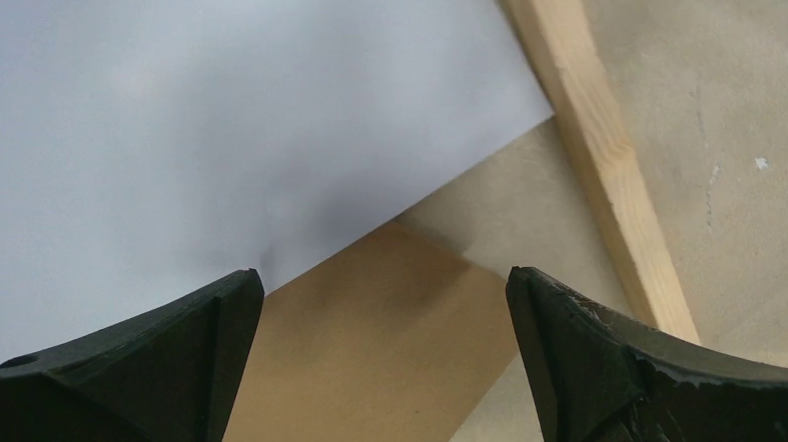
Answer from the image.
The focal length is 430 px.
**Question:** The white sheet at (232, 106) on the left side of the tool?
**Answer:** yes

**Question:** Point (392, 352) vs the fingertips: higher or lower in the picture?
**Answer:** lower

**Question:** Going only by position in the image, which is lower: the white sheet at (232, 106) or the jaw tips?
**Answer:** the jaw tips

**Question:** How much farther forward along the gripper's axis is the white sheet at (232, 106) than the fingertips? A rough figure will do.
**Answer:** roughly 4 cm

